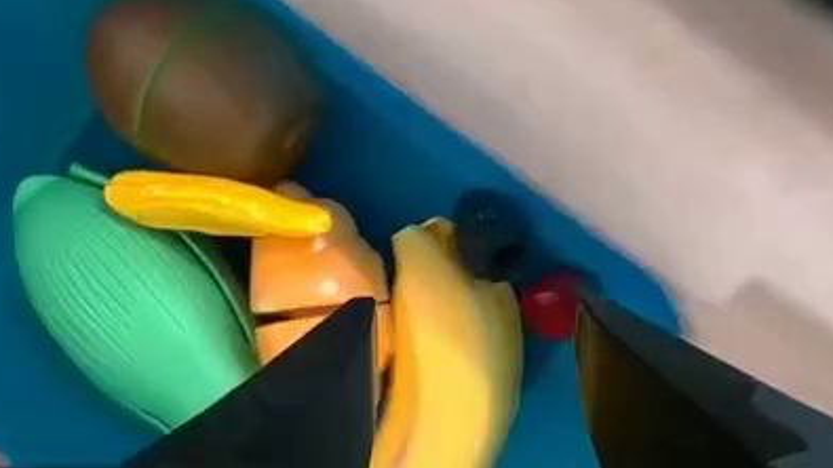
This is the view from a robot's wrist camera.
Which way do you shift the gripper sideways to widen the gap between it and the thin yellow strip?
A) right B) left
A
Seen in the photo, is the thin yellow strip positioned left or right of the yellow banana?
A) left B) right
A
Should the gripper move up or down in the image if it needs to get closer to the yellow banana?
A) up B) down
B
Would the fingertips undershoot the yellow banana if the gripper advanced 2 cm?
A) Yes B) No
A
